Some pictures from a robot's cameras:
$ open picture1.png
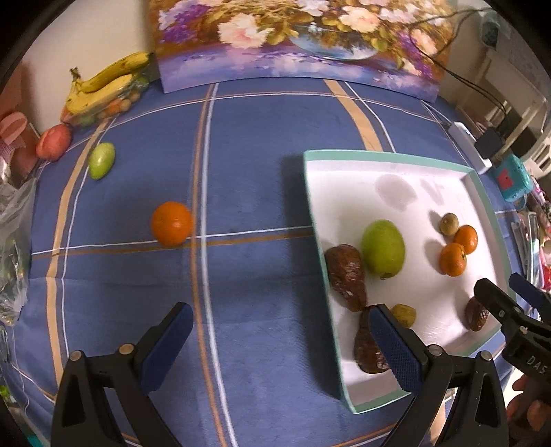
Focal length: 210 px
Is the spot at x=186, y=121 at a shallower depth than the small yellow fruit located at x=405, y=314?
nope
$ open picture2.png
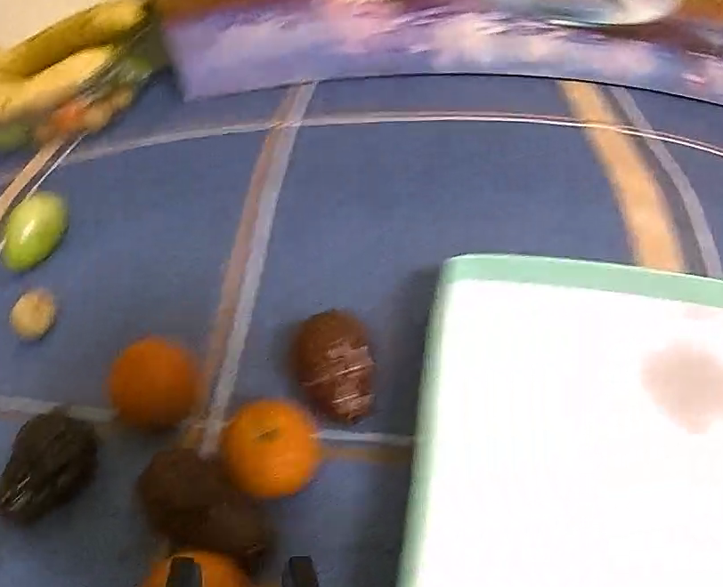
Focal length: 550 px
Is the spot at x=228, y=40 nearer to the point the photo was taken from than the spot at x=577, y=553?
nope
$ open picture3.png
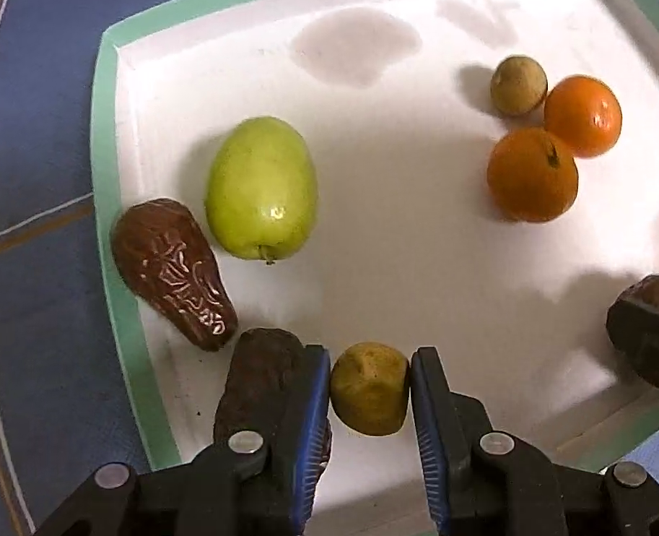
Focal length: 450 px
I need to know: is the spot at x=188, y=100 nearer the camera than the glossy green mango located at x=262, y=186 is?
nope
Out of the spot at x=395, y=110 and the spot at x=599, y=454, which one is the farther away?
It's the spot at x=395, y=110.
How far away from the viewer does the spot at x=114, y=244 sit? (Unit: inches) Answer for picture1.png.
Around 6.7 inches.
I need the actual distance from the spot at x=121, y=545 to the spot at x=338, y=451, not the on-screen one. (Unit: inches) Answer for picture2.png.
Best guess: 3.6 inches.
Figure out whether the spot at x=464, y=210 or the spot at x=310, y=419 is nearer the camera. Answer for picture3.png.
The spot at x=310, y=419 is nearer the lens.
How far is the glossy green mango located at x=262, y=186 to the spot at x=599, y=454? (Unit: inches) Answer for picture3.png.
Around 5.6 inches.
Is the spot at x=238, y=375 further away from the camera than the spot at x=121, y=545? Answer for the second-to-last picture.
yep
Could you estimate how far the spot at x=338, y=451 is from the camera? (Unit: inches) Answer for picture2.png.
It's roughly 7.8 inches from the lens.
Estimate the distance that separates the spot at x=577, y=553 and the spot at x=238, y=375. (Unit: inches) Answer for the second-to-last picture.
approx 6.0 inches
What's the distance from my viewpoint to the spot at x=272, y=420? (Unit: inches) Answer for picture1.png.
It's about 4.9 inches away.
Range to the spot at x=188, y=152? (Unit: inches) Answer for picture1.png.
The camera is 8.3 inches from the spot at x=188, y=152.
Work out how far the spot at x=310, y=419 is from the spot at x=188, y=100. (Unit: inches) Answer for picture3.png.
Estimated: 5.9 inches.
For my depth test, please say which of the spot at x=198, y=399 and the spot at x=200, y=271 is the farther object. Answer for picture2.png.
The more distant is the spot at x=200, y=271.
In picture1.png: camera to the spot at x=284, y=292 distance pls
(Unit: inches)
Depth: 6.5 inches.
